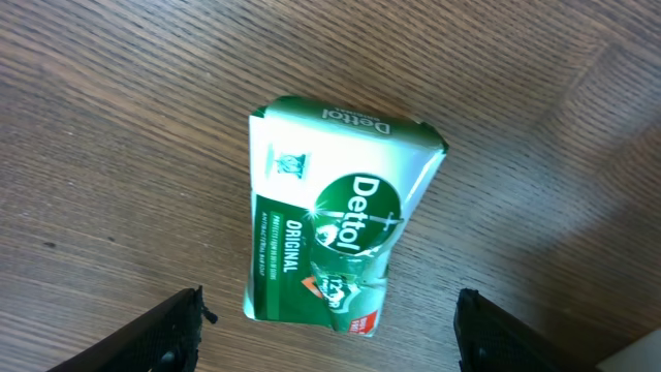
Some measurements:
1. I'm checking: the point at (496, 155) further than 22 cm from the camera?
No
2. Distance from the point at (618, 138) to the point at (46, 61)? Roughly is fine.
21 cm
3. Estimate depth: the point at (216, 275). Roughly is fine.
15 cm
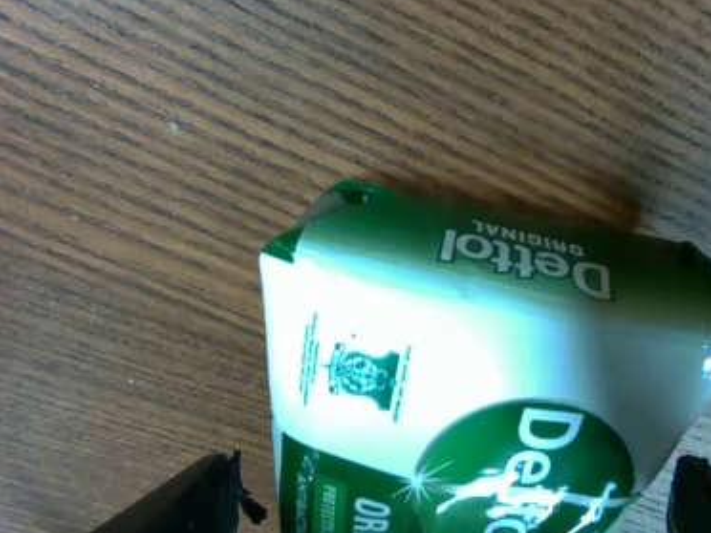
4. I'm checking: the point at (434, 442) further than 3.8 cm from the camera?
Yes
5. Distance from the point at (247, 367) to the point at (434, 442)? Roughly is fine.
5 cm
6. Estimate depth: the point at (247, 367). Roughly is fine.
11 cm
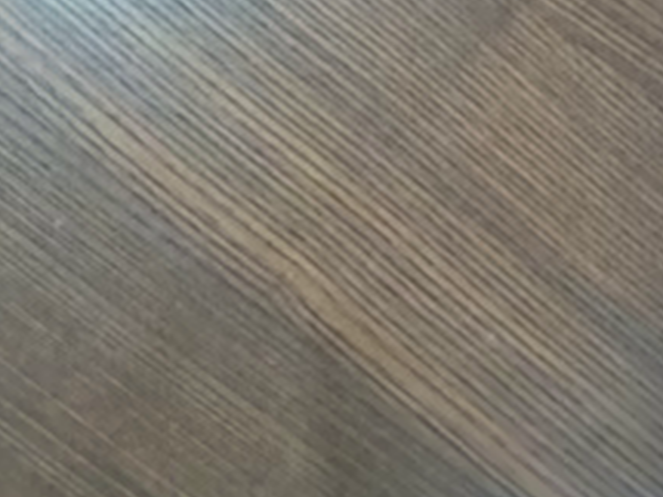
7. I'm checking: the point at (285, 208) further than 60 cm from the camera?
No
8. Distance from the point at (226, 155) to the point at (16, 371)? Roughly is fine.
8 cm
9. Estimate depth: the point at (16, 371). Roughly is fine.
27 cm
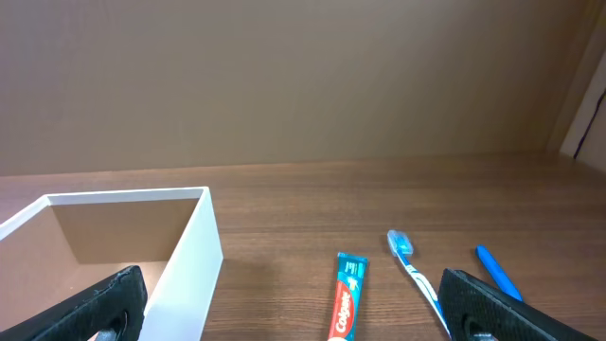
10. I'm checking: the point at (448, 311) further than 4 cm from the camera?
Yes
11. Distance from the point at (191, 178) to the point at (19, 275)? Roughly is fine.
31 cm
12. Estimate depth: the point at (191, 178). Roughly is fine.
58 cm
